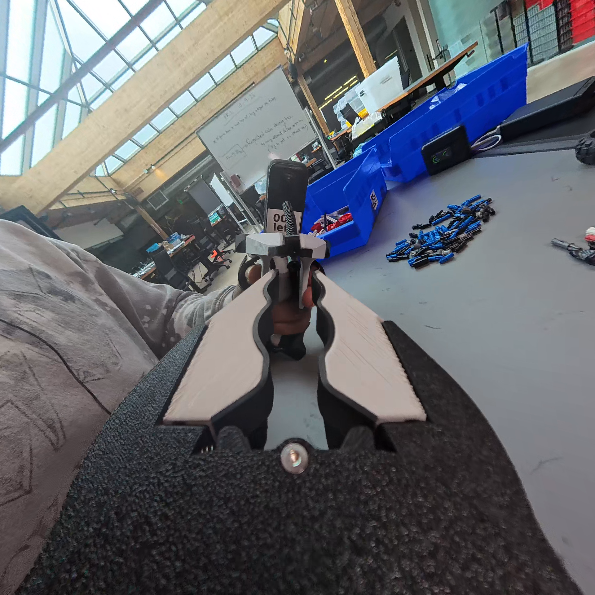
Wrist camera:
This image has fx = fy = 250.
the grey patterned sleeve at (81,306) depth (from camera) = 0.291 m
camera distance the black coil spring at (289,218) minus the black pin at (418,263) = -0.125 m
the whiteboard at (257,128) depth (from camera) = 2.191 m
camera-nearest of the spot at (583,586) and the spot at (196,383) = The spot at (196,383)
